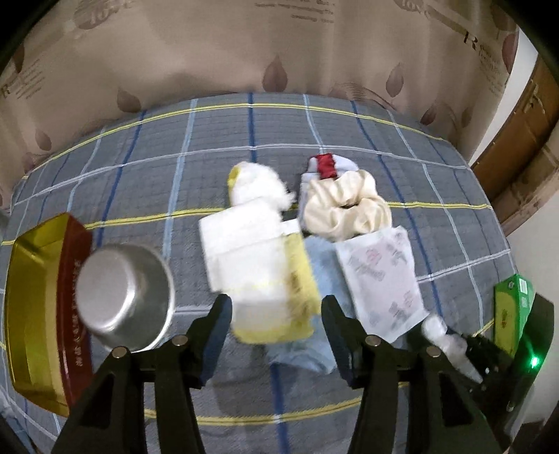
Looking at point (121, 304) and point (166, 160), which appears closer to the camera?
point (121, 304)

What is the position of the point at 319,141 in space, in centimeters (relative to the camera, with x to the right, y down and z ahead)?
(6.8, -15.6, 30.6)

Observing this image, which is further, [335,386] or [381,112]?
[381,112]

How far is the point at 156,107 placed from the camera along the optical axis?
30.5cm

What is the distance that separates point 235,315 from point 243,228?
74mm

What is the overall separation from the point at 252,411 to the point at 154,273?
15.8 cm

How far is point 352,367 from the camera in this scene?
6.6 centimetres

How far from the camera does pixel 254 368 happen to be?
6.45 inches

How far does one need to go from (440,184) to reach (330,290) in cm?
32.6

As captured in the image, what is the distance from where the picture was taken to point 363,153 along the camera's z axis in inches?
12.03

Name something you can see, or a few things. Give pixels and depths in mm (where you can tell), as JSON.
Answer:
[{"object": "folded yellow-and-white cloth", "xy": [266, 279], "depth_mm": 144}, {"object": "steel bowl", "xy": [126, 293], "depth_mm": 147}, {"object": "red-and-white sock", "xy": [327, 164], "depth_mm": 229}, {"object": "gold-and-red box", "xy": [35, 297]}]

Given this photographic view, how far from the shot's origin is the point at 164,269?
199 millimetres

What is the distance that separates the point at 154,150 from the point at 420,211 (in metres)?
0.418

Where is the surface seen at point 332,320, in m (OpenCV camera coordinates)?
(0.027, 0.038, 0.095)

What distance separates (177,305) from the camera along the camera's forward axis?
7.29 inches

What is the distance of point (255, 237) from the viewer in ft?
0.585

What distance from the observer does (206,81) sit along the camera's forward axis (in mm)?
291

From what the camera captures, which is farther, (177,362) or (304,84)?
(304,84)
